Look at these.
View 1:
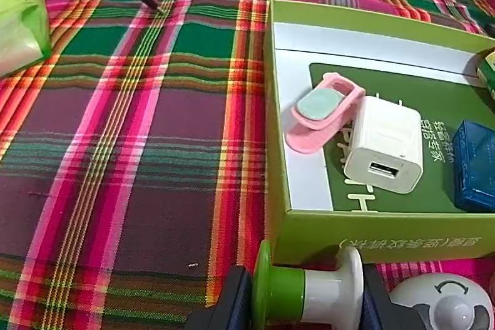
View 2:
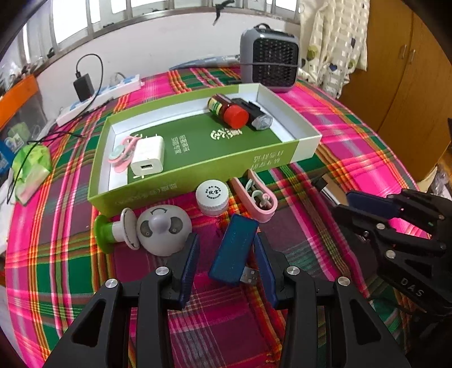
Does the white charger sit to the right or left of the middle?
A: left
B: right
A
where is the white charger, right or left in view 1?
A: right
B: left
A
